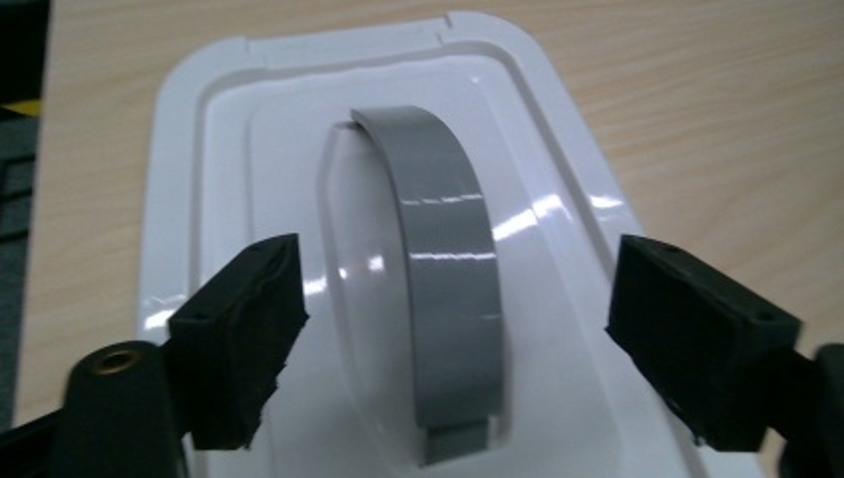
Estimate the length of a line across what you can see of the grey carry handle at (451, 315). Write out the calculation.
Real span ~ 11.1 cm
Edge pixels: (408, 105), (479, 448)
Apparent span = sqrt((479 - 408)**2 + (448 - 105)**2) = 350 px
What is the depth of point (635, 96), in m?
0.201
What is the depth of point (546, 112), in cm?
18.5
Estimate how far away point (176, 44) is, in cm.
20.2
